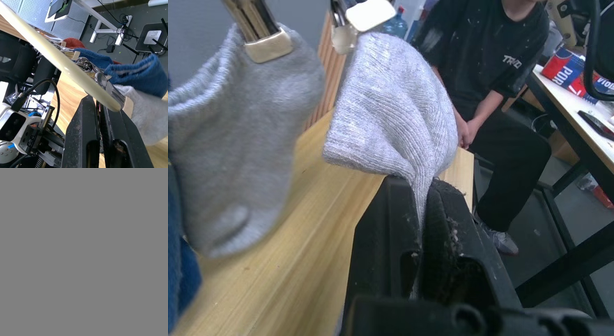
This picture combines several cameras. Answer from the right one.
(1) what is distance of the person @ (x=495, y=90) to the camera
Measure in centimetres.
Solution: Approx. 96.2 cm.
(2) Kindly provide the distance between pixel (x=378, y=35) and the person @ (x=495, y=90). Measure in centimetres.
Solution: Approx. 95.4 cm.
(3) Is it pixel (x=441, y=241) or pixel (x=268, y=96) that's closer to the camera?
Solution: Pixel (x=441, y=241).
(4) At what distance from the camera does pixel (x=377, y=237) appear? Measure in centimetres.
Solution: Approx. 6.4 cm.
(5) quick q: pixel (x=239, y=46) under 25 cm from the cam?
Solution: Yes.
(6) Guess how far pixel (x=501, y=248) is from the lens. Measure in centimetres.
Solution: Approx. 115.6 cm.
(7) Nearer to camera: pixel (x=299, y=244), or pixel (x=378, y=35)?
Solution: Pixel (x=378, y=35).
